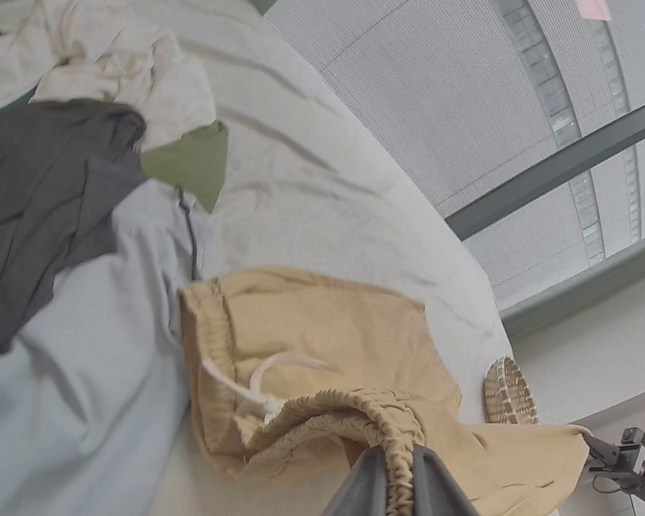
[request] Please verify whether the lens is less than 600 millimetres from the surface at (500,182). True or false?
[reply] false
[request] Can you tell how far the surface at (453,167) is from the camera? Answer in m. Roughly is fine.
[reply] 1.29 metres
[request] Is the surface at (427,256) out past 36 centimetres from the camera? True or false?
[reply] true
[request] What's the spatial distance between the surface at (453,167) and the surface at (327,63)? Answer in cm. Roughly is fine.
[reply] 76 centimetres
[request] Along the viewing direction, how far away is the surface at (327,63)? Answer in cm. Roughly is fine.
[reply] 109 centimetres
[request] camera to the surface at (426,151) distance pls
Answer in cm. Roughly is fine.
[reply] 127 centimetres
